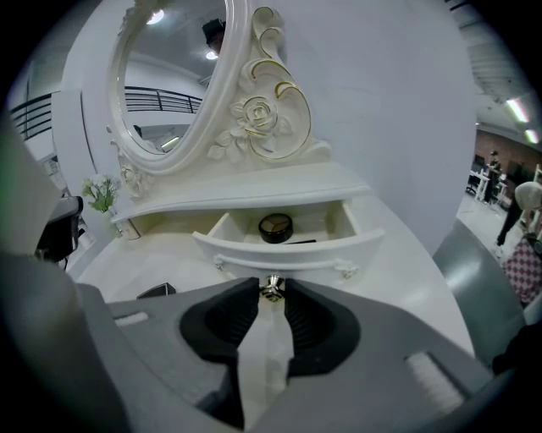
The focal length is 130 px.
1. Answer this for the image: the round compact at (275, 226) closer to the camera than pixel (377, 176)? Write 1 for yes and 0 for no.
1
